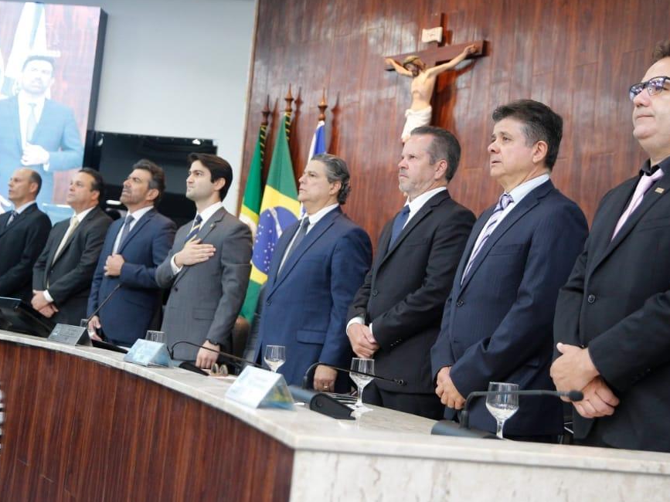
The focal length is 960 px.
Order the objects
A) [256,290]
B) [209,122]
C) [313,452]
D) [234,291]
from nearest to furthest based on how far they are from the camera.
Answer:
[313,452]
[234,291]
[256,290]
[209,122]

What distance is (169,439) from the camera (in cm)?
202

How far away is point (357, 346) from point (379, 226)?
2.40m

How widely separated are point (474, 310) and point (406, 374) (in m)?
0.52

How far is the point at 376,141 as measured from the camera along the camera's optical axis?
568cm

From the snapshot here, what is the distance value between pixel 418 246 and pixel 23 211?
9.84ft

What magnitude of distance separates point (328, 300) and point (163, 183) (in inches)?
61.6

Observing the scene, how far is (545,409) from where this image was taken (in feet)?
8.34

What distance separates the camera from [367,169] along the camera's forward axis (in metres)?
5.73

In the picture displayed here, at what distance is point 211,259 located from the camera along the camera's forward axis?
421 cm

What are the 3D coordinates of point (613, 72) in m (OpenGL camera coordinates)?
(1.24, 0.80, -4.33)

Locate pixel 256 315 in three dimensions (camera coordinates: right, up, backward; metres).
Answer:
(-0.40, -0.33, -4.89)

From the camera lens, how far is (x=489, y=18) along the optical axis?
5.08 m

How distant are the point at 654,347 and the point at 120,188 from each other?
632cm

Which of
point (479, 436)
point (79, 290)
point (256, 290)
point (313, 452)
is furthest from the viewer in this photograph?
point (256, 290)

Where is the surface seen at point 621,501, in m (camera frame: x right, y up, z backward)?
(0.42, -0.37, -1.45)

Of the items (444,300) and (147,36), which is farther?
(147,36)

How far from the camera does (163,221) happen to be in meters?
4.78

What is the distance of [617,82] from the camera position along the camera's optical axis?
4309mm

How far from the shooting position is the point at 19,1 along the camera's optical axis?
809 centimetres

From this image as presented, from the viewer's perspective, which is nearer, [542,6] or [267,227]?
[542,6]

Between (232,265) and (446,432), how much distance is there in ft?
8.29

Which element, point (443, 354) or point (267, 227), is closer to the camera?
point (443, 354)
